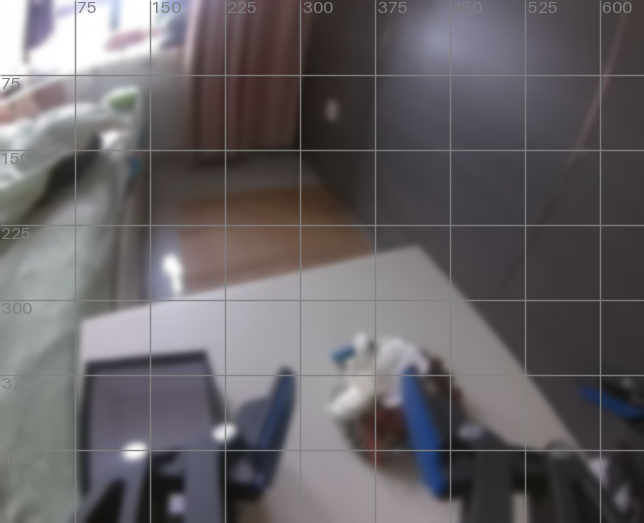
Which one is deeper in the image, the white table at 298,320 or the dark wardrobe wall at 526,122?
The dark wardrobe wall
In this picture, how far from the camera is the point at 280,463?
20.4 cm
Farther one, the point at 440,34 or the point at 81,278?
The point at 440,34
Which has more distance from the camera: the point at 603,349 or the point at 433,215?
The point at 433,215
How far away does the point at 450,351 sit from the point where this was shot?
30.3 cm
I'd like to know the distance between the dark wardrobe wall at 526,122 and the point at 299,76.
126.6 cm
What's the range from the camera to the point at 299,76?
144.3 cm
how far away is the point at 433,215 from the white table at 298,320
68.1 cm
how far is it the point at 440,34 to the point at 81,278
98.7 cm
